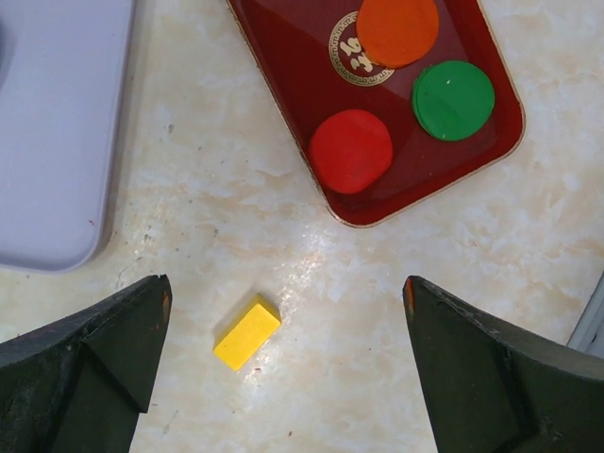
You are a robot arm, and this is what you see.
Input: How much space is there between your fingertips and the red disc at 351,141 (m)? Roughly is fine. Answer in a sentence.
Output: From the fingertips, the distance to the red disc at 351,141 comes to 0.19 m.
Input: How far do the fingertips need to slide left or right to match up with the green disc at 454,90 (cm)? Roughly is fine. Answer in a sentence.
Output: The horizontal offset in the image from the tool tip to the green disc at 454,90 is 13 cm right.
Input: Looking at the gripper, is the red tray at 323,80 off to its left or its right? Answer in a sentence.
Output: From the hand's current position, the red tray at 323,80 is to the right.
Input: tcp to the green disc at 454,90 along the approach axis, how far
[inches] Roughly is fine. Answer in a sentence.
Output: In the gripper's forward direction, the gap from the tips to the green disc at 454,90 measures 8 in.
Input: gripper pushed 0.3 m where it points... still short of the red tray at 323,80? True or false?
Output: false
